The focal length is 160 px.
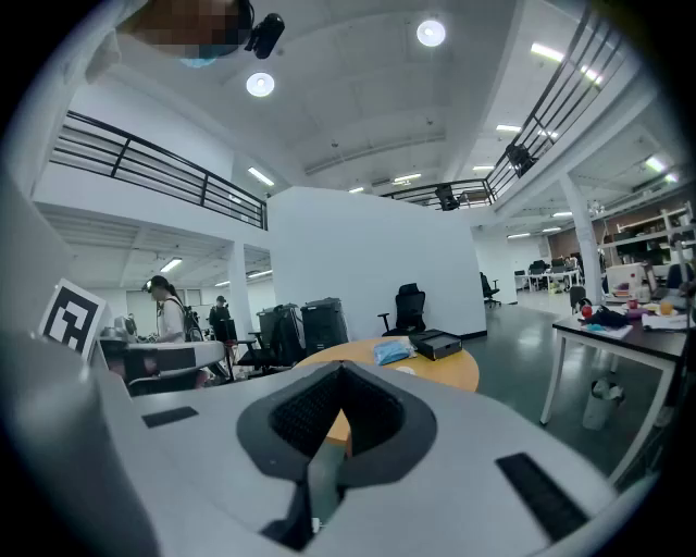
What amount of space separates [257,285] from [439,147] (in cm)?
806.5

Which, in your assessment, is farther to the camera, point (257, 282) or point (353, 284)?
point (257, 282)

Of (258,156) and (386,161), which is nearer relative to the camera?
(258,156)

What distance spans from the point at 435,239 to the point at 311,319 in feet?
7.50

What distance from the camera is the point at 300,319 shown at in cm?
264.5

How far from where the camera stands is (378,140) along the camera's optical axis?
13.939ft

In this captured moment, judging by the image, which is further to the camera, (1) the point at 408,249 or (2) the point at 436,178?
(2) the point at 436,178

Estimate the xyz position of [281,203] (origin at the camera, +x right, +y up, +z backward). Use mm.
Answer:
(-1352, 1570, -3090)

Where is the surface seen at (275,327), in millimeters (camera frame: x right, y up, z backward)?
(-873, -594, -1892)

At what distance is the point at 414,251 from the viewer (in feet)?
8.27

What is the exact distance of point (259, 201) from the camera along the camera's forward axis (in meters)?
3.13

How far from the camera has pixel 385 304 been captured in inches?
102.08

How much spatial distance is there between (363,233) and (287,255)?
58.19 inches

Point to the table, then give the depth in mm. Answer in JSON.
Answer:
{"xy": [457, 375], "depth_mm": 534}

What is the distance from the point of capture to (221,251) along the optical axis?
9.740ft

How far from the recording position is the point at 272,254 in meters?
3.09

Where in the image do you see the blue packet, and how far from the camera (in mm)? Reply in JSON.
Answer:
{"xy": [390, 350], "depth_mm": 830}

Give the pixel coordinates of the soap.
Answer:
(405, 371)

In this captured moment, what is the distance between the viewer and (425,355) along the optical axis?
2.487ft

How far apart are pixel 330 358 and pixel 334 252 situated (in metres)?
2.07
